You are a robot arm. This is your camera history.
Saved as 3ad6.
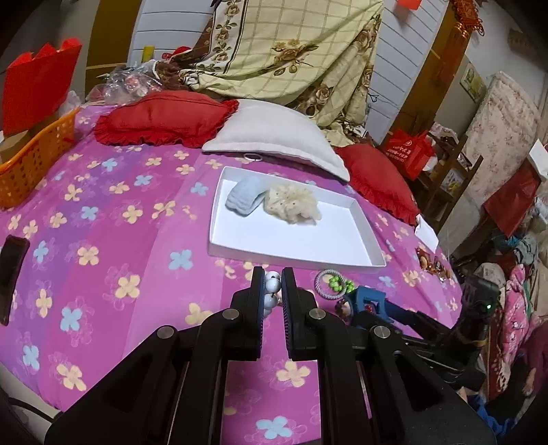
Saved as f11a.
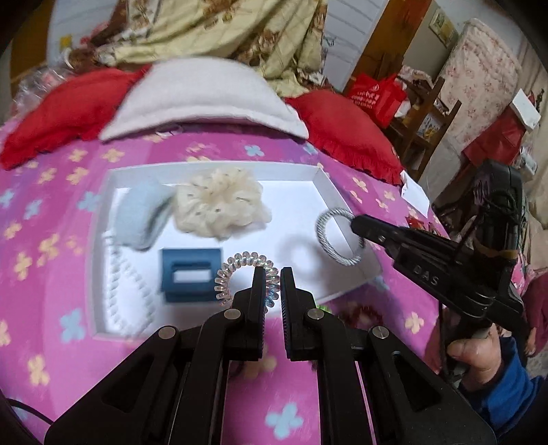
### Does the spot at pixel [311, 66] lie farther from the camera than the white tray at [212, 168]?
yes

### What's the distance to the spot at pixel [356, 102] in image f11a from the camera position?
Seen from the camera, the spot at pixel [356, 102] in image f11a lies at a depth of 105.5 cm.

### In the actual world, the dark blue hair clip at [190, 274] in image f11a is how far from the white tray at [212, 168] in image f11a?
The dark blue hair clip at [190, 274] in image f11a and the white tray at [212, 168] in image f11a sit about 14.9 cm from each other.

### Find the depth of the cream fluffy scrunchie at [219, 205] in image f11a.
The cream fluffy scrunchie at [219, 205] in image f11a is at a depth of 22.1 cm.

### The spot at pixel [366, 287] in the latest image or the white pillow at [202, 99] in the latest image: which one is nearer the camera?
Of the spot at pixel [366, 287] in the latest image and the white pillow at [202, 99] in the latest image, nearest the camera position is the spot at pixel [366, 287] in the latest image.

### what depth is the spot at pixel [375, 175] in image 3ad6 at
The distance from the camera to the spot at pixel [375, 175] in image 3ad6 is 63.2 cm.

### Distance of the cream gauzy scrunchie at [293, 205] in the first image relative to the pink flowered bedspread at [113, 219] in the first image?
The estimated distance from the cream gauzy scrunchie at [293, 205] in the first image to the pink flowered bedspread at [113, 219] in the first image is 32.6 cm.

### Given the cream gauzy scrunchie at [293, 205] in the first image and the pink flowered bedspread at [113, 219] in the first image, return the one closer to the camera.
Of the two, the cream gauzy scrunchie at [293, 205] in the first image and the pink flowered bedspread at [113, 219] in the first image, the one nearest the camera is the pink flowered bedspread.

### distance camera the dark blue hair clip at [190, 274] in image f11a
Relative to the camera, the dark blue hair clip at [190, 274] in image f11a sits at a depth of 20.5 cm.

